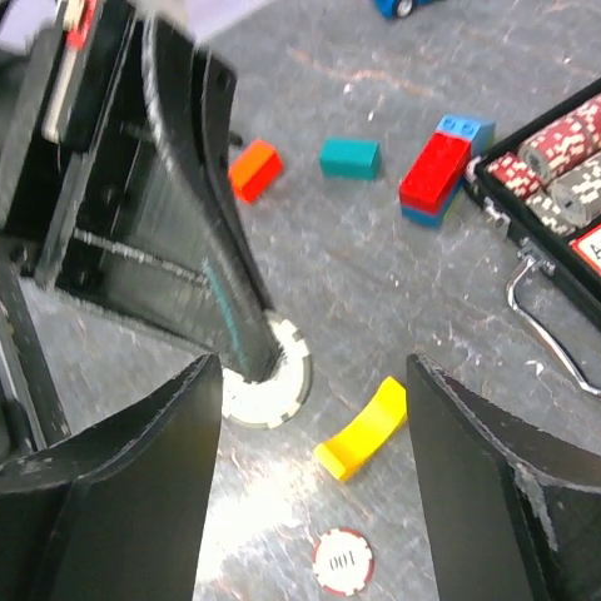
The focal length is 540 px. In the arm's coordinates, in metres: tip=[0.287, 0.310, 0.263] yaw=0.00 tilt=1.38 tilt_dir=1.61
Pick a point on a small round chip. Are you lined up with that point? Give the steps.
Small round chip: at (342, 550)
Where the gripper would land if lowered straight down: (394, 498)
Gap right in the picture ≈ -0.036 m
Gap up in the picture ≈ -0.032 m
Picture right, in the arm's axes = (cos(yaw), sin(yaw)) = (cos(0.00), sin(0.00)) = (1.000, 0.000)
Picture up, in the arm's axes = (-sin(yaw), cos(yaw)) = (0.000, 1.000)
Move = gap right × picture right + gap up × picture up = -0.036 × (1.000, 0.000) + (-0.032) × (0.000, 1.000) = (-0.036, -0.032) m
Target = tip + move = (0.287, 0.310) + (-0.036, -0.032) = (0.251, 0.278) m
Length of the move = √((-0.036)² + (-0.032)²) = 0.048 m
Lined up (within 0.02 m)? 0.048 ≥ 0.02, so no
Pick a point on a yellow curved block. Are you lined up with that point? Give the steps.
Yellow curved block: at (346, 451)
Where the gripper would land if lowered straight down: (394, 498)
Gap right in the picture ≈ -0.030 m
Gap up in the picture ≈ 0.030 m
Picture right, in the arm's axes = (cos(yaw), sin(yaw)) = (cos(0.00), sin(0.00)) = (1.000, 0.000)
Picture up, in the arm's axes = (-sin(yaw), cos(yaw)) = (0.000, 1.000)
Move = gap right × picture right + gap up × picture up = -0.030 × (1.000, 0.000) + 0.030 × (0.000, 1.000) = (-0.030, 0.030) m
Target = tip + move = (0.287, 0.310) + (-0.030, 0.030) = (0.257, 0.340) m
Length of the move = √((-0.030)² + 0.030²) = 0.042 m
Lined up (within 0.02 m)? 0.042 ≥ 0.02, so no
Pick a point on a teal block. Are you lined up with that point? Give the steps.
Teal block: at (349, 157)
Where the gripper would land if lowered straight down: (394, 498)
Gap right in the picture ≈ -0.017 m
Gap up in the picture ≈ 0.281 m
Picture right, in the arm's axes = (cos(yaw), sin(yaw)) = (cos(0.00), sin(0.00)) = (1.000, 0.000)
Picture up, in the arm's axes = (-sin(yaw), cos(yaw)) = (0.000, 1.000)
Move = gap right × picture right + gap up × picture up = -0.017 × (1.000, 0.000) + 0.281 × (0.000, 1.000) = (-0.017, 0.281) m
Target = tip + move = (0.287, 0.310) + (-0.017, 0.281) = (0.270, 0.591) m
Length of the move = √((-0.017)² + 0.281²) = 0.282 m
Lined up (within 0.02 m)? 0.282 ≥ 0.02, so no
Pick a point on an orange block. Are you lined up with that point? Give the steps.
Orange block: at (257, 165)
Where the gripper would land if lowered straight down: (394, 498)
Gap right in the picture ≈ -0.103 m
Gap up in the picture ≈ 0.289 m
Picture right, in the arm's axes = (cos(yaw), sin(yaw)) = (cos(0.00), sin(0.00)) = (1.000, 0.000)
Picture up, in the arm's axes = (-sin(yaw), cos(yaw)) = (0.000, 1.000)
Move = gap right × picture right + gap up × picture up = -0.103 × (1.000, 0.000) + 0.289 × (0.000, 1.000) = (-0.103, 0.289) m
Target = tip + move = (0.287, 0.310) + (-0.103, 0.289) = (0.184, 0.599) m
Length of the move = √((-0.103)² + 0.289²) = 0.307 m
Lined up (within 0.02 m)? 0.307 ≥ 0.02, so no
